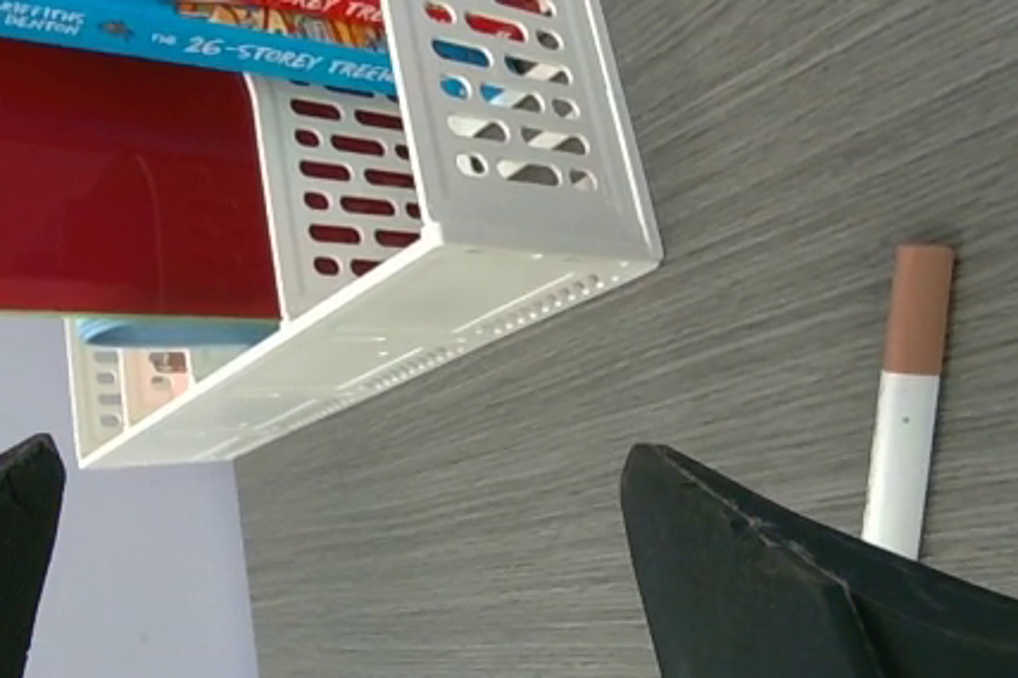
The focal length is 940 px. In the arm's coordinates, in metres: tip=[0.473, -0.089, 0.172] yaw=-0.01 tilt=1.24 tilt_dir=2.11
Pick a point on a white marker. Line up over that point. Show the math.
White marker: at (924, 267)
Where the gripper would land: (866, 438)
Gap right in the image ~ 0.020 m
Gap up in the image ~ 0.040 m
Image right, in the arm's axes = (cos(yaw), sin(yaw)) = (cos(-0.01), sin(-0.01)) = (1.000, -0.010)
Image up, in the arm's axes = (-sin(yaw), cos(yaw)) = (0.010, 1.000)
Move = gap right * image right + gap up * image up = 0.020 * (1.000, -0.010) + 0.040 * (0.010, 1.000) = (0.020, 0.040) m
Goal = tip + move = (0.473, -0.089) + (0.020, 0.040) = (0.493, -0.049) m
Length of the move = sqrt(0.020**2 + 0.040**2) = 0.045 m
Lined up before moving (within 0.02 m)? 0.045 >= 0.02, so no
